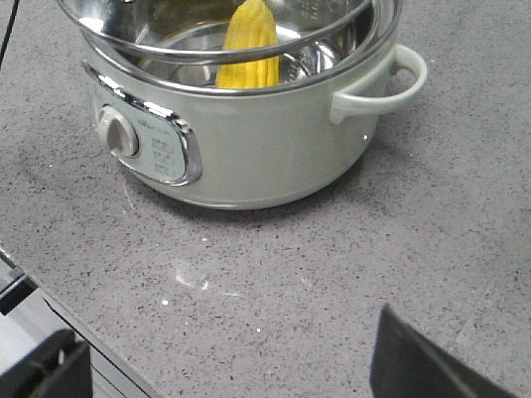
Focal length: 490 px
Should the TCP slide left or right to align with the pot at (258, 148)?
right
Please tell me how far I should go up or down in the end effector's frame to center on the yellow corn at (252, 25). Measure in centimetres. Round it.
up: 8 centimetres
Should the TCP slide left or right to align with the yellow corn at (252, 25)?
right
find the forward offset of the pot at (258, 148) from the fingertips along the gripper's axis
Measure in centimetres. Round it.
roughly 23 centimetres
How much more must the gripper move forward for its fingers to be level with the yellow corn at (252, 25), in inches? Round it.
roughly 14 inches
